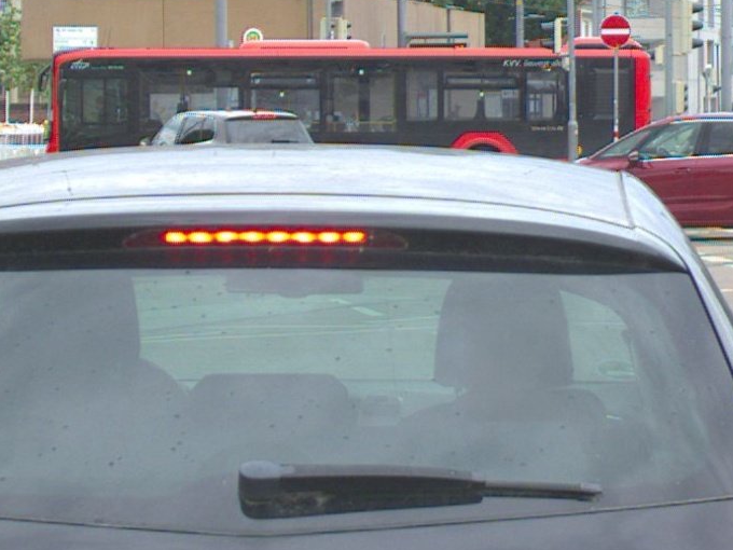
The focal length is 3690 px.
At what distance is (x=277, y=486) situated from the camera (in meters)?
4.35

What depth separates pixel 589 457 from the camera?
4370 millimetres

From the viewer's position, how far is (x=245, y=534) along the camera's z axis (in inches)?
168

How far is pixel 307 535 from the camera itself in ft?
14.2

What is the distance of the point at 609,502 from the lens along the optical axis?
14.9ft

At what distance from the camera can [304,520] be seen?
4.32 meters

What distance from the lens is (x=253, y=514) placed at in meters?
4.25

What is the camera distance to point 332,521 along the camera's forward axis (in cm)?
432
